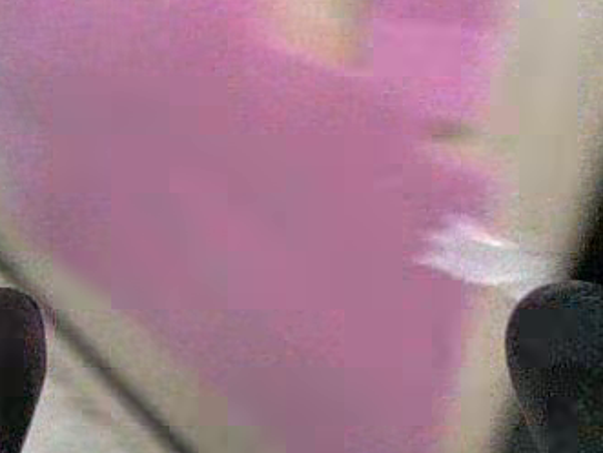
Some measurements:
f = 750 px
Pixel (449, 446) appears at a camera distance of 33.2 centimeters.
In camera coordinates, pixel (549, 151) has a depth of 21.4 centimeters.
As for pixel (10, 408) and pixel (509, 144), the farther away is pixel (509, 144).
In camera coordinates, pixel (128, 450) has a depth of 81.7 centimeters.
